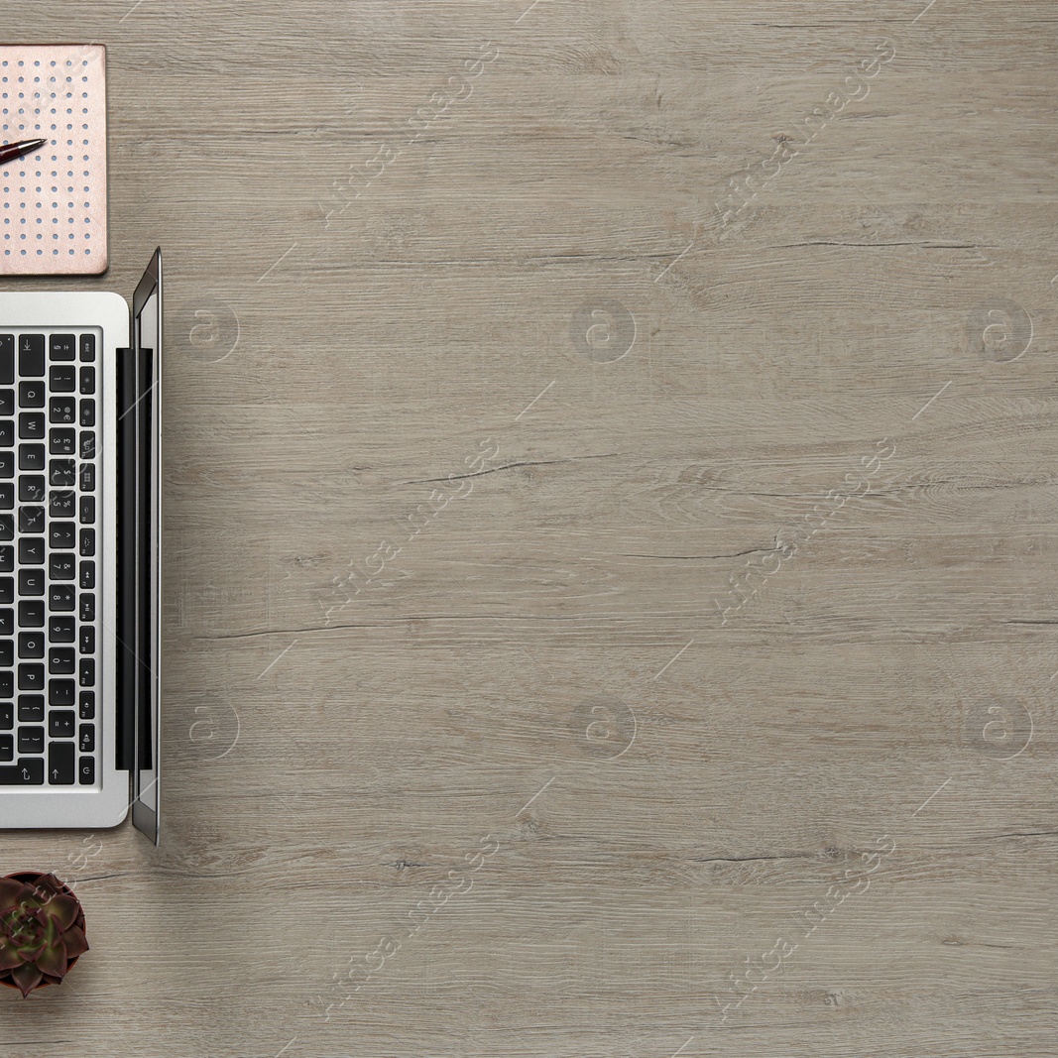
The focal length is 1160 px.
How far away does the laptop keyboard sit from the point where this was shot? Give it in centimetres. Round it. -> 69
